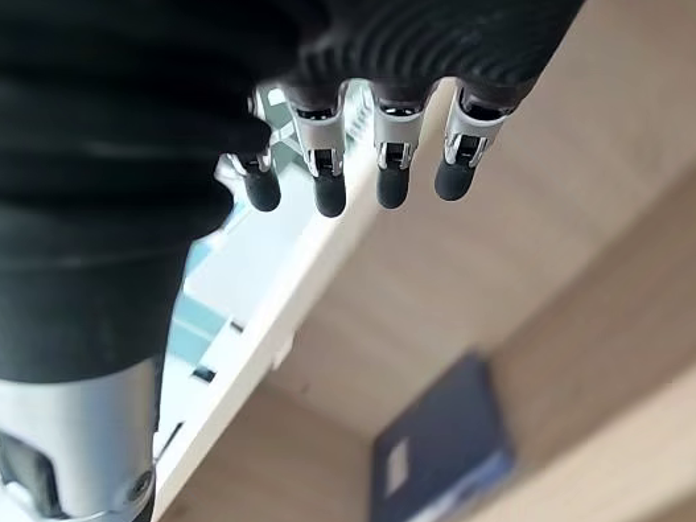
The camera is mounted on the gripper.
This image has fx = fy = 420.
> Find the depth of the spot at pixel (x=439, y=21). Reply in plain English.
6.6 centimeters from the camera.
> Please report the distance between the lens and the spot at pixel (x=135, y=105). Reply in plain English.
The camera is 4.7 centimeters from the spot at pixel (x=135, y=105).
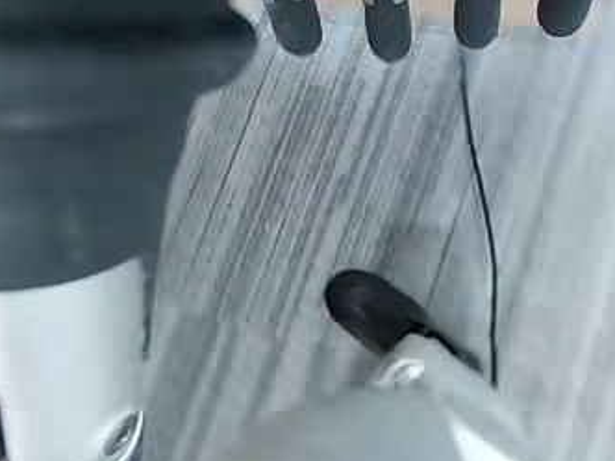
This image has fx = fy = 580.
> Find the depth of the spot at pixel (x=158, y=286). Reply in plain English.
68.8 centimeters from the camera.
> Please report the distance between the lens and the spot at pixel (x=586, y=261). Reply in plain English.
The camera is 58.9 centimeters from the spot at pixel (x=586, y=261).
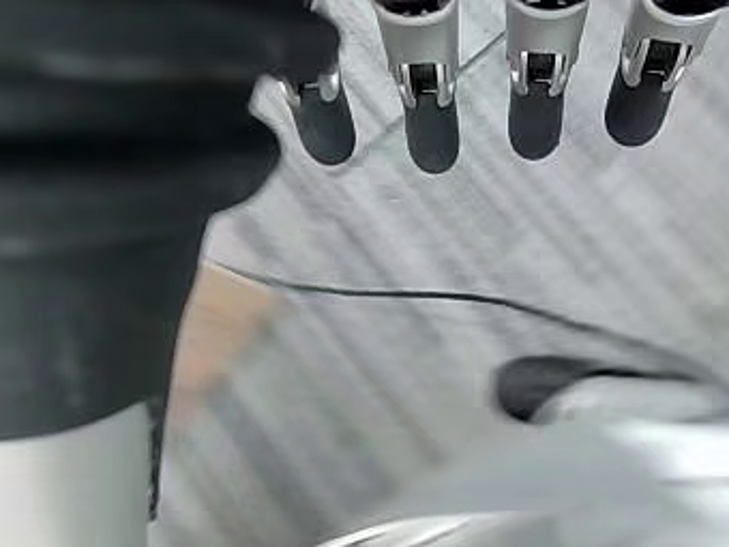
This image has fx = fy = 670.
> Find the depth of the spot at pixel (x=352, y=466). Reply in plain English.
64.3 centimeters from the camera.
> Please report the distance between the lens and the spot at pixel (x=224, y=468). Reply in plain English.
The camera is 67.7 centimeters from the spot at pixel (x=224, y=468).
